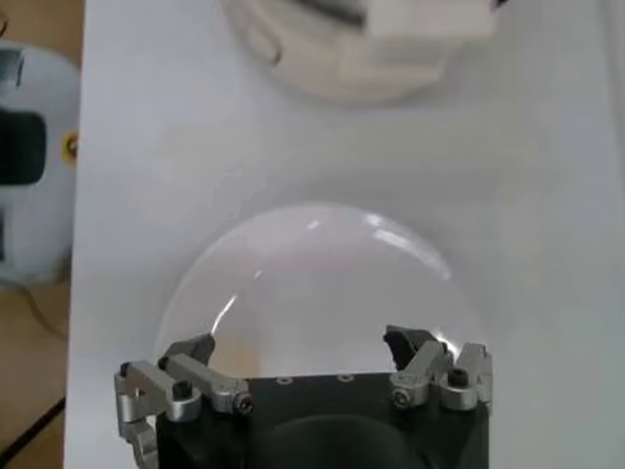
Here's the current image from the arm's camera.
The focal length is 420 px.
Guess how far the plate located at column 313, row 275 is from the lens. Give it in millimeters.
I'd say 420 mm.
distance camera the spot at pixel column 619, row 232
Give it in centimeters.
48.9 cm or so.
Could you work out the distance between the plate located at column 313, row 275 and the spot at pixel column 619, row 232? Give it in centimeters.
Somewhere around 34.7 cm.
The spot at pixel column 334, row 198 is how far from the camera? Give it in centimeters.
Around 44.3 cm.
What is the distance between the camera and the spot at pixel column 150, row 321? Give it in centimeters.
That's 39.0 cm.
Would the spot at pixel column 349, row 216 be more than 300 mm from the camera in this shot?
yep
